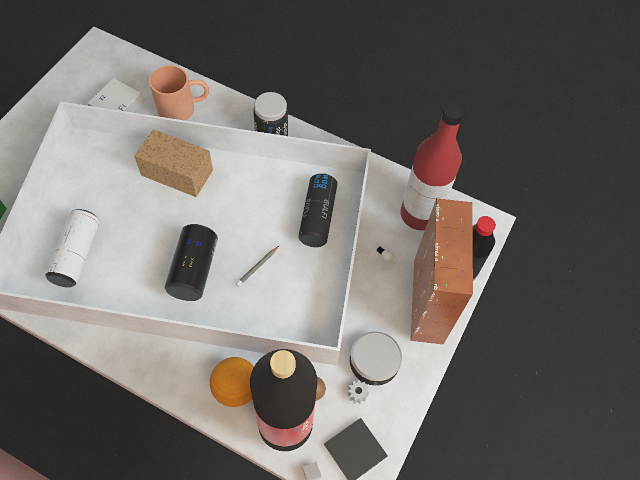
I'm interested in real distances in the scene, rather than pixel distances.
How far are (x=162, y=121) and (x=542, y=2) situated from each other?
1.831m

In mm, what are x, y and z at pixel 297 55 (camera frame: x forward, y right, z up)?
(2346, -80, 653)

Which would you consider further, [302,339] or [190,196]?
[190,196]

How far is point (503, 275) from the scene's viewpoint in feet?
6.422

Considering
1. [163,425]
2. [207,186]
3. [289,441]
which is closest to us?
[289,441]

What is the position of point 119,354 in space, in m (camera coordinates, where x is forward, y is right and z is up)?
(1.110, -0.336, -0.192)

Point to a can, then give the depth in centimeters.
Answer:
(72,248), 114.1 centimeters

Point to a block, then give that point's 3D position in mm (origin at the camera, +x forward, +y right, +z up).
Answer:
(312, 471), at (1010, -11, -353)

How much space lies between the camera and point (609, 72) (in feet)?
7.742

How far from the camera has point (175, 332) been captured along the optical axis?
1.100 metres

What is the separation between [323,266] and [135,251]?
34.2 centimetres

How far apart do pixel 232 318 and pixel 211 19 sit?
159.9cm

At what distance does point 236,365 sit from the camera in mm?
1036

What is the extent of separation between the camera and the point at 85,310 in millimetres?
1077

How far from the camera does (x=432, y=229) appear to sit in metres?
1.029

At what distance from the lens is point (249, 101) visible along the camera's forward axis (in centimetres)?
137.9

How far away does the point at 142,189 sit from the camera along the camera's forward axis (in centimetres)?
126.4

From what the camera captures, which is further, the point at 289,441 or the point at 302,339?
the point at 302,339

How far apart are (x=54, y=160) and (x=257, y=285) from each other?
471mm
